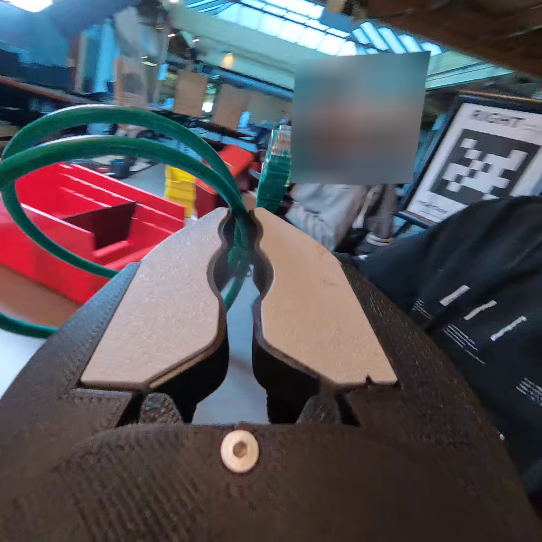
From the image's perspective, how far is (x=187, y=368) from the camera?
6.8 centimetres

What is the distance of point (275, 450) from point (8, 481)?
4.2 centimetres

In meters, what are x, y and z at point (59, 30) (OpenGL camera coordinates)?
(-0.472, 0.536, -0.609)

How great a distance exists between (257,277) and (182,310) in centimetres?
3.2

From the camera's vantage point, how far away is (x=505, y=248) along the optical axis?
389mm

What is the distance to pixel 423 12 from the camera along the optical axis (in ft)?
14.18

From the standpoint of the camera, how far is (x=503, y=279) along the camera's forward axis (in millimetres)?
362

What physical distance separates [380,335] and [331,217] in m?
1.04

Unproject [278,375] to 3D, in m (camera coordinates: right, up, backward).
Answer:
(0.001, -0.023, -0.074)

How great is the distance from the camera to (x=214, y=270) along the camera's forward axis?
0.09m

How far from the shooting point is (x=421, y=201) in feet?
2.60

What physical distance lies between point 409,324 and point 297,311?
1.05 inches

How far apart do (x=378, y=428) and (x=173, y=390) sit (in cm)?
4.0

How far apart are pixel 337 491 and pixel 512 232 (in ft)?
1.46

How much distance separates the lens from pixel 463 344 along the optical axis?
1.169 ft

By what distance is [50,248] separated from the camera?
15.5cm

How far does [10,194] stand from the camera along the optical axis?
0.406 ft

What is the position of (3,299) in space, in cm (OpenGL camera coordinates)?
(-30.9, -3.2, -34.5)
